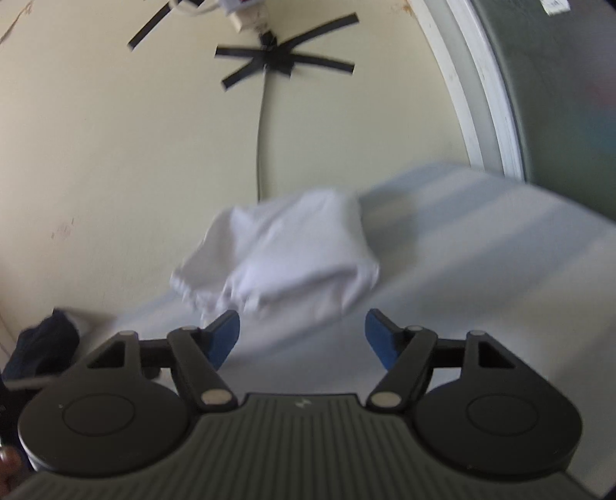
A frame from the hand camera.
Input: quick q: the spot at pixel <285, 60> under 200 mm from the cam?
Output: no
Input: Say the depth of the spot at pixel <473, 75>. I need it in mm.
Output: around 335 mm
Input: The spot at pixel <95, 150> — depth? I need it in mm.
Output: around 360 mm
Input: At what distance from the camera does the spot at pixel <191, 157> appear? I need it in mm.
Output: around 392 mm
